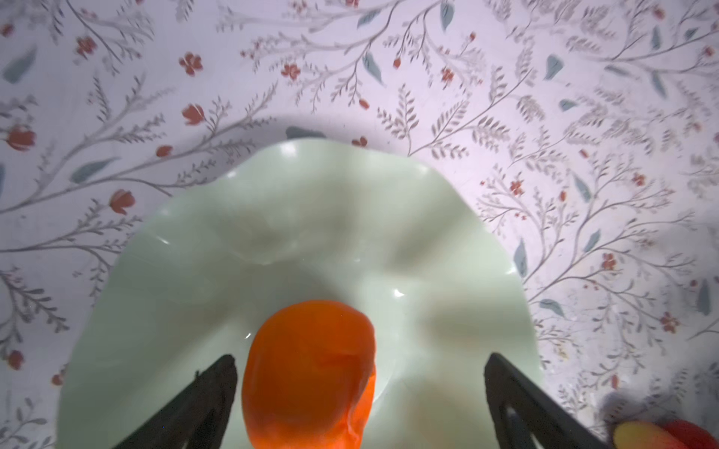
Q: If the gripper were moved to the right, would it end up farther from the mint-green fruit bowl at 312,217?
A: Yes.
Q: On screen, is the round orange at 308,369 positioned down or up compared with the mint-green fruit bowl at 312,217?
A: down
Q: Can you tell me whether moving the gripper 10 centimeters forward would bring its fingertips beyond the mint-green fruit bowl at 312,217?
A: Yes.
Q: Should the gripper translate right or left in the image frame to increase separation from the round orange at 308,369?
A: right
